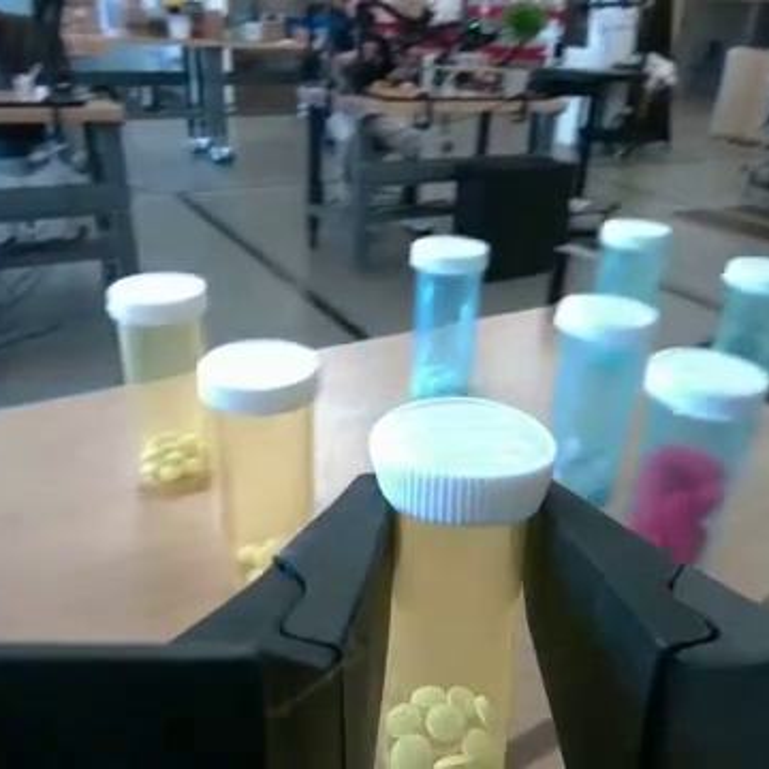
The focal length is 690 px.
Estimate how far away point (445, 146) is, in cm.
379.4
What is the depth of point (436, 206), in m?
3.924
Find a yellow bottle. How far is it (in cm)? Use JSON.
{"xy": [464, 451], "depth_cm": 9.7}
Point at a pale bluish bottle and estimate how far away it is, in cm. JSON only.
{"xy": [449, 257], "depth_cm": 24.6}
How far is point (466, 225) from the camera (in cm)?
353.2
